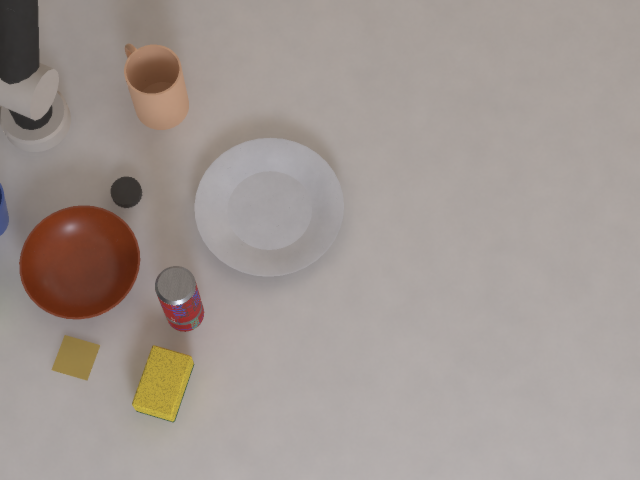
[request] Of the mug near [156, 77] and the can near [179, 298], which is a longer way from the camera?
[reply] The mug
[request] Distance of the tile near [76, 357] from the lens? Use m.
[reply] ~1.65 m
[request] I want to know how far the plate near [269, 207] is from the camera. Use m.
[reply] ~1.73 m
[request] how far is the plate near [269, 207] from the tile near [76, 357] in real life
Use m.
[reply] ~0.34 m
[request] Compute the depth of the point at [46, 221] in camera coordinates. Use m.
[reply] ~1.68 m
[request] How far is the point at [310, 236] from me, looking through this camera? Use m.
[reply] ~1.71 m
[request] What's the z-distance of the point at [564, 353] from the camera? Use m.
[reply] ~1.66 m
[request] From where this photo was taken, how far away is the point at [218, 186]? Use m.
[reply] ~1.73 m
